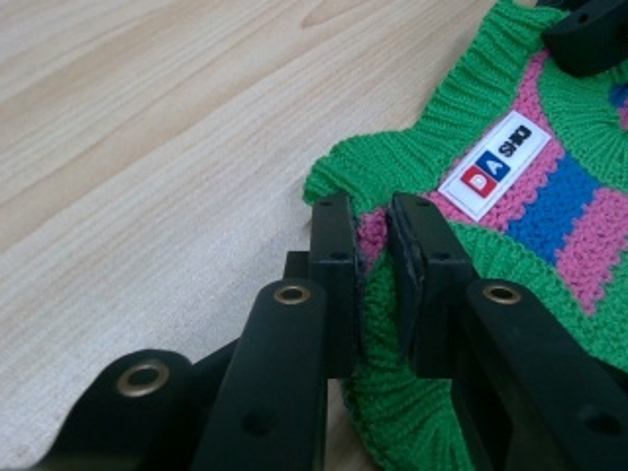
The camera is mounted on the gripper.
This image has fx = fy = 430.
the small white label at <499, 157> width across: 1.5 cm
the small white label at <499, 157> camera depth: 11.6 cm
